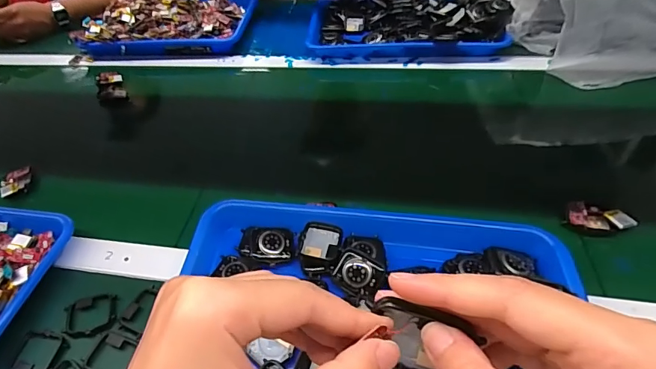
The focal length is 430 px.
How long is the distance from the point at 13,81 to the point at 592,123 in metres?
1.260

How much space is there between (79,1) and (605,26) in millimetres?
1027

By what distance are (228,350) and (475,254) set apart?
314 millimetres

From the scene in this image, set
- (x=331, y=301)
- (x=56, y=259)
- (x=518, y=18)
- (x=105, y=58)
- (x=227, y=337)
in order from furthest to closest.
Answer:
(x=105, y=58) → (x=518, y=18) → (x=56, y=259) → (x=331, y=301) → (x=227, y=337)

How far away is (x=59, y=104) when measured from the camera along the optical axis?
1.090 meters

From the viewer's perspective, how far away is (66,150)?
1.140m

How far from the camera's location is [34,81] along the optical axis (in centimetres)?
100.6

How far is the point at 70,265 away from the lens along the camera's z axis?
0.417 meters

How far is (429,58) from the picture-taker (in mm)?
707

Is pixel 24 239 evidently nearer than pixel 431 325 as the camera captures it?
No

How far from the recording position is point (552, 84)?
0.679m

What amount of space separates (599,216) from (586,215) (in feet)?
0.049

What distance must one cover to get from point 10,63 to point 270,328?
1.129 meters

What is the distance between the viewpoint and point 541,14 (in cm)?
70.0

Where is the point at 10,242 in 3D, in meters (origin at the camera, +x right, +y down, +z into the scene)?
(-0.343, 0.063, 0.421)

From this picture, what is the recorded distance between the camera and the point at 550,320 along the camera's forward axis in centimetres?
15.3

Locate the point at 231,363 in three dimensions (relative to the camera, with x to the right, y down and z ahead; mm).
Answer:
(-32, 57, 137)

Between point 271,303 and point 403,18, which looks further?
point 403,18

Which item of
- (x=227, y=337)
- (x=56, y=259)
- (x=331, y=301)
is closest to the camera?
(x=227, y=337)

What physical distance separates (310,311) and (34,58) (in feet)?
3.802

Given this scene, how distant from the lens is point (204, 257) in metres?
0.390

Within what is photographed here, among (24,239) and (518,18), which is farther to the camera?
(518,18)

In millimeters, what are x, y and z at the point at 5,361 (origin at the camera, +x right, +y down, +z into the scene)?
(-291, 160, 357)
